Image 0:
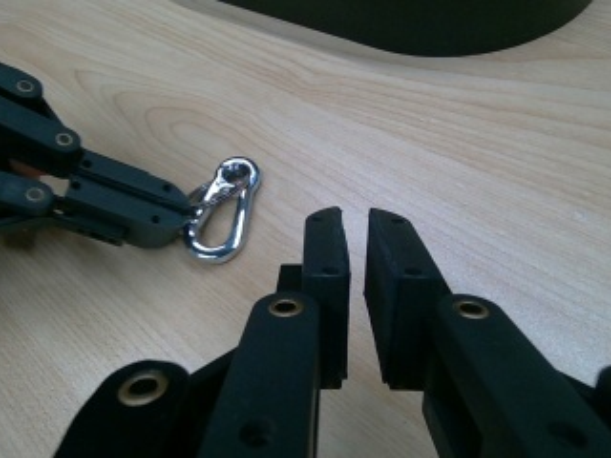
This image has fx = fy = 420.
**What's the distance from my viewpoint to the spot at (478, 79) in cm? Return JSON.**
{"answer_cm": 18.2}

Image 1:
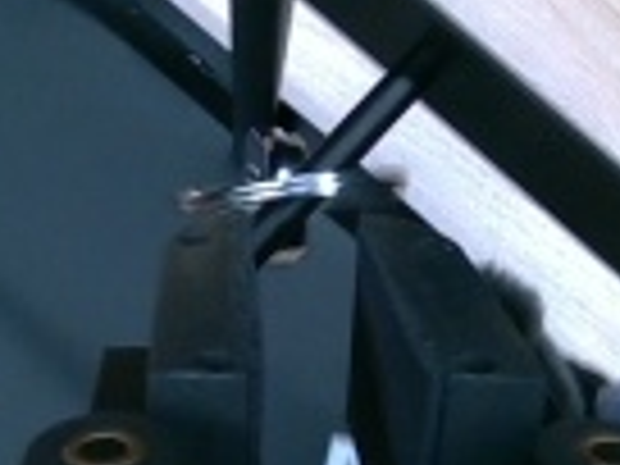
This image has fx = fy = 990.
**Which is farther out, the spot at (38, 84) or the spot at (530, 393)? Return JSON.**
{"answer": "spot at (38, 84)"}

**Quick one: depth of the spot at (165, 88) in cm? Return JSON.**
{"answer_cm": 30.7}

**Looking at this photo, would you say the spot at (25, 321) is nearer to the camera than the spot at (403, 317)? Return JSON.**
{"answer": false}

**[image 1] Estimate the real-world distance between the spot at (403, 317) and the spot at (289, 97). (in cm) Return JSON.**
{"answer_cm": 22.8}

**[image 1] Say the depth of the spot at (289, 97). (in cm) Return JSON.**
{"answer_cm": 30.9}

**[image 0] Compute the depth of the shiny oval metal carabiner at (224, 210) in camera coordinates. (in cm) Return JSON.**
{"answer_cm": 17.2}

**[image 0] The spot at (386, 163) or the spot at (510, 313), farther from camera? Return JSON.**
{"answer": "spot at (386, 163)"}

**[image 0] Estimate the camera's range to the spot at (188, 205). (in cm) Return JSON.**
{"answer_cm": 16.1}

